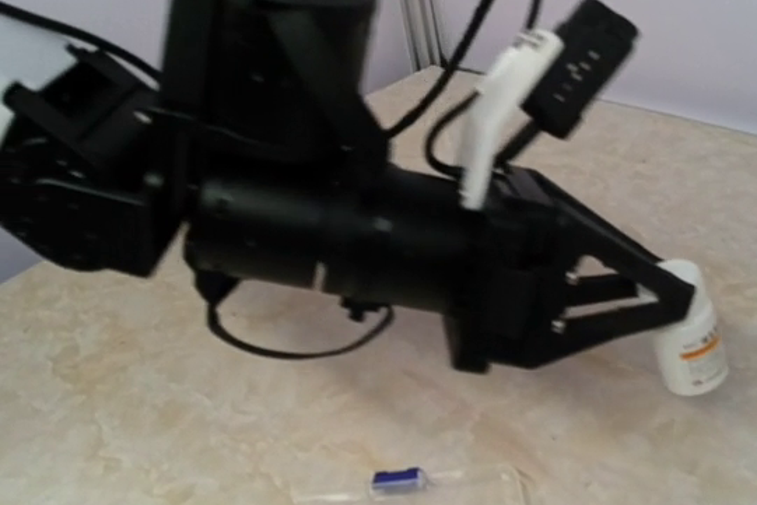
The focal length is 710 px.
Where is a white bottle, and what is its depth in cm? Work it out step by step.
Pixel: (689, 347)
Opposite edges: (655, 334), (715, 320)
Size in pixels = √((715 − 655)² + (334 − 320)²) = 62 px
Real size ≈ 2.8 cm
Distance from the camera = focal length × real size / size in pixels = 710 × 2.8 / 62 = 32.1 cm
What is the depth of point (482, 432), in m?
0.40
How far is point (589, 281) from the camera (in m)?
0.33
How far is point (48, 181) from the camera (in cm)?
24.3
